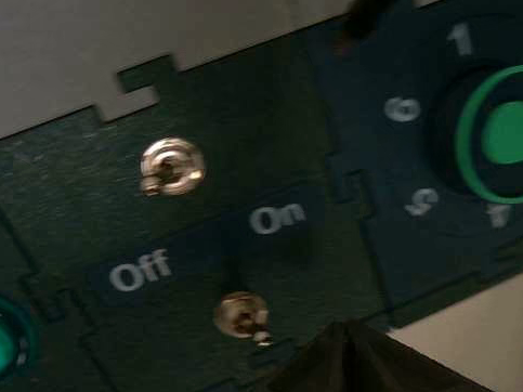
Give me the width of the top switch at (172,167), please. Roughly 1.9 cm
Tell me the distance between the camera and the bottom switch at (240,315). Roughly 15.9 cm
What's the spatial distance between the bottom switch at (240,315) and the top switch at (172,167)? Roughly 5.3 cm
